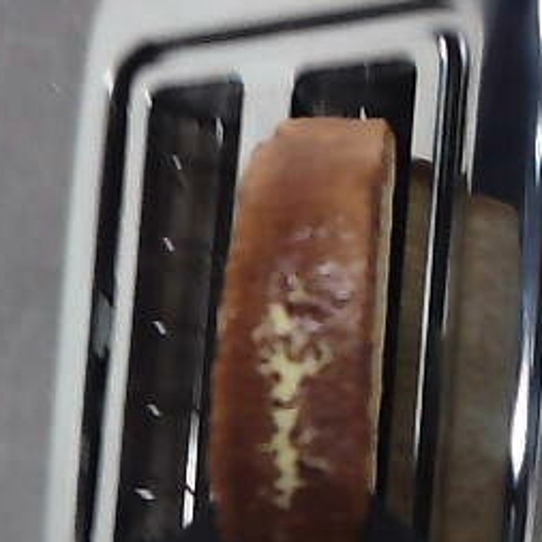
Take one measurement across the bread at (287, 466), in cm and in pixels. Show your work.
Actual span ≈ 1.7 cm
Endpoints: (209, 462), (374, 471)
Apparent span = √((374 − 209)² + (471 − 462)²) = 165 px
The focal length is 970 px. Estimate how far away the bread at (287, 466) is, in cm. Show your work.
Depth = focal length × actual span / apparent span = 970 × 1.7 / 165 = 10.0 cm
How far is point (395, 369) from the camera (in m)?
0.222
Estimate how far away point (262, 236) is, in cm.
10.1
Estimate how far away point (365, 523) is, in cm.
11.1
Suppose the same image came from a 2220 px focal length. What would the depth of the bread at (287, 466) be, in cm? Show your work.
Depth = focal length × actual span / apparent span = 2220 × 1.7 / 165 = 22.9 cm
